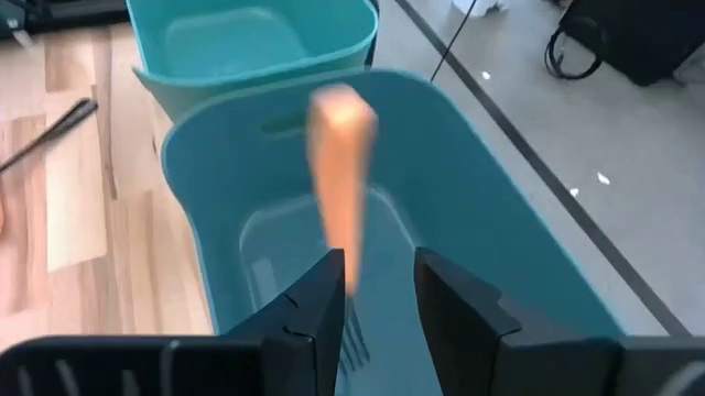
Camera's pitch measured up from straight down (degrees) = 32 degrees
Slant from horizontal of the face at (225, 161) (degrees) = 81 degrees
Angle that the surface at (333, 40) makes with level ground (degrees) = 83 degrees
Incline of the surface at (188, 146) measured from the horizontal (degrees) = 77 degrees
